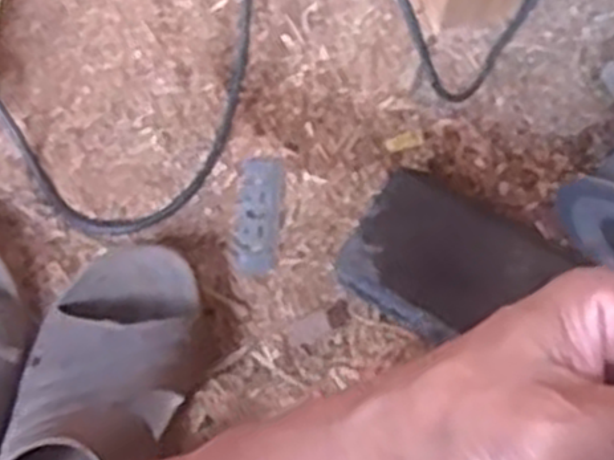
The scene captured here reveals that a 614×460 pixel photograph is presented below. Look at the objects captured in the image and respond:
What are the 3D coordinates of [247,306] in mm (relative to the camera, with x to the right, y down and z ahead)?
(-40, 54, 744)

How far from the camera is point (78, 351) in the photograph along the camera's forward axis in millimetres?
715

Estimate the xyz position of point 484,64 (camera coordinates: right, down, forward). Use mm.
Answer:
(139, -129, 775)

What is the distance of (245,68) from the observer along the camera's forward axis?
790mm

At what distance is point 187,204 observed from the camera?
773 mm

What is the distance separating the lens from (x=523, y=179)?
72.8 cm

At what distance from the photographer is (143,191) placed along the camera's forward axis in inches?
31.13

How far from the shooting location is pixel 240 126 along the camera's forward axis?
781 millimetres

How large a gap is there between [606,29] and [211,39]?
0.308m

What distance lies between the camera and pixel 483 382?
0.340 meters

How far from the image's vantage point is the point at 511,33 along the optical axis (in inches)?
30.60

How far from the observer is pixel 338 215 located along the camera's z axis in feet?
2.446

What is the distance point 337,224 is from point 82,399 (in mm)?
208

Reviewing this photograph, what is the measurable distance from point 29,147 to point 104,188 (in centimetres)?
7.3

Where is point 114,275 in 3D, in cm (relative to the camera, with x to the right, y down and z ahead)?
(-13.2, 3.1, 74.2)
